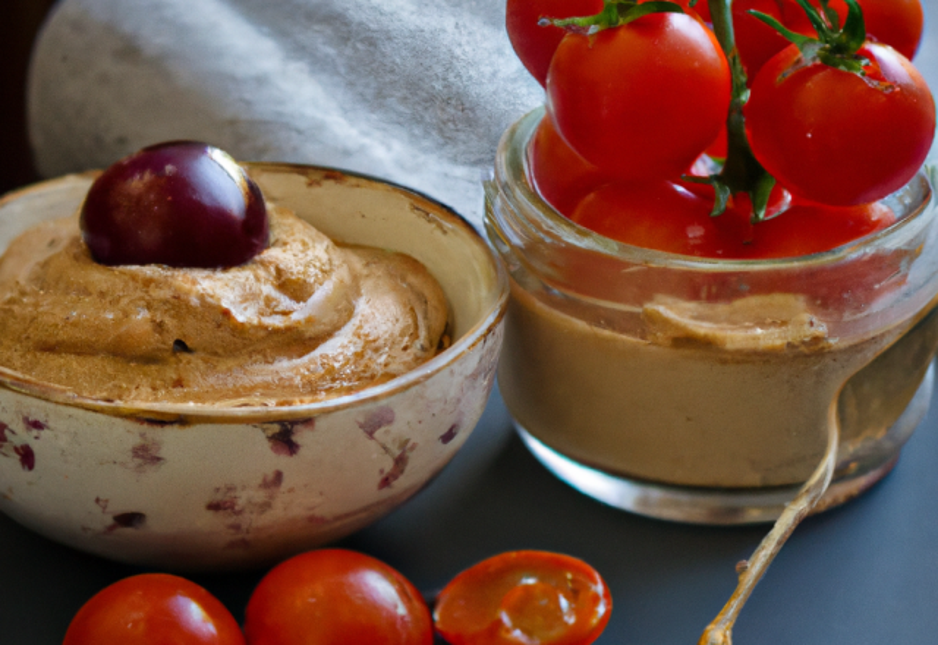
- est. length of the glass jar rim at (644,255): 2.8 inches
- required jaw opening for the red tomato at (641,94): 1.1 inches
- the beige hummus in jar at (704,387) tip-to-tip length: 2.6 inches
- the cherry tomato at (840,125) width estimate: 1.1 inches
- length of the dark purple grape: 1.2 inches
